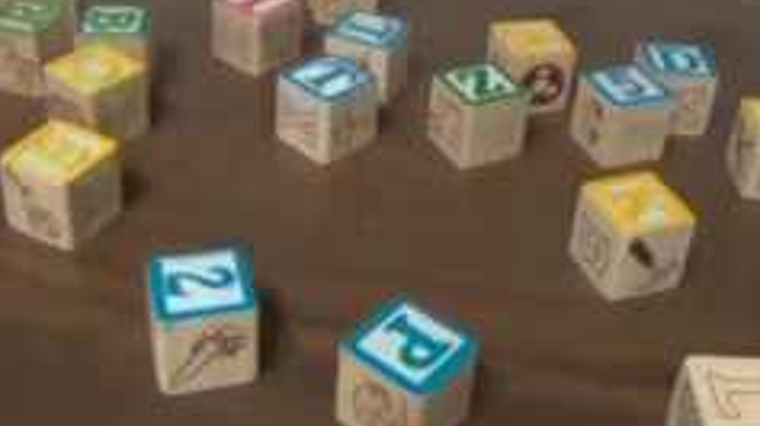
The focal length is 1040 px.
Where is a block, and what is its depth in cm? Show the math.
Location: (412, 353)
Edges: (346, 340), (463, 418)
Size in pixels = √((463 − 346)² + (418 − 340)²) = 141 px
True size ≈ 4.2 cm
Distance = focal length × true size ÷ size in pixels = 1040 × 4.2 ÷ 141 = 31.0 cm
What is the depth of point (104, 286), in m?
0.352
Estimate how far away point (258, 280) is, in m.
0.361
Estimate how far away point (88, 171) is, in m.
0.355
